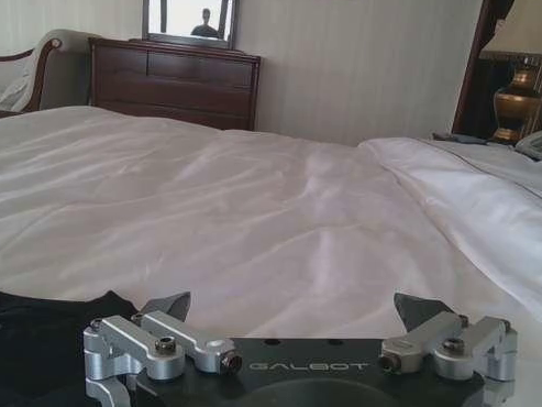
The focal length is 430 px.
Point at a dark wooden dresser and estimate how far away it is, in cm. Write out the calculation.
Pixel: (203, 86)
Edge pixels: (92, 74), (256, 92)
Apparent size = √((256 - 92)² + (92 - 74)²) = 165 px
True size ≈ 112.2 cm
Depth = focal length · true size / apparent size = 430 · 112.2 / 165 = 292.4 cm
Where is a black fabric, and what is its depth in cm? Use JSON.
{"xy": [0, 348], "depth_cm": 35.3}
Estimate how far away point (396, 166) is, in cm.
121.3
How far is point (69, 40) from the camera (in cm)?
266.0
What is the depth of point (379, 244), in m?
0.654
